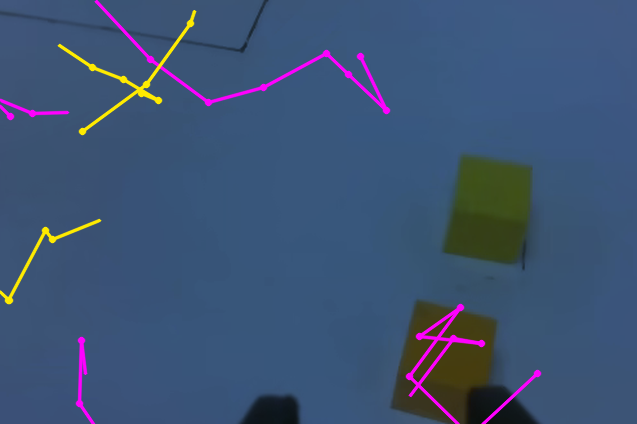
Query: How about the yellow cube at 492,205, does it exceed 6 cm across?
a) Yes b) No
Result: b
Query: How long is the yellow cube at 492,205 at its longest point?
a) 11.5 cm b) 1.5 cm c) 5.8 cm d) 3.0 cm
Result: c
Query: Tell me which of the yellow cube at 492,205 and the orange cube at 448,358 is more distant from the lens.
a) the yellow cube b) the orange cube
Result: a
